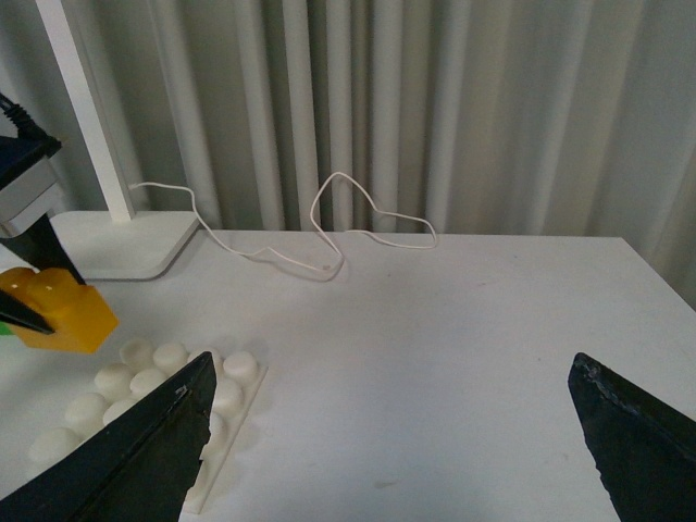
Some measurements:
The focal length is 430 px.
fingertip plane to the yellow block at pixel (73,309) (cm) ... 14.8
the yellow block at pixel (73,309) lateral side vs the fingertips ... left
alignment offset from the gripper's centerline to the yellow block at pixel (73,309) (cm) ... left by 18.4, down by 9.2
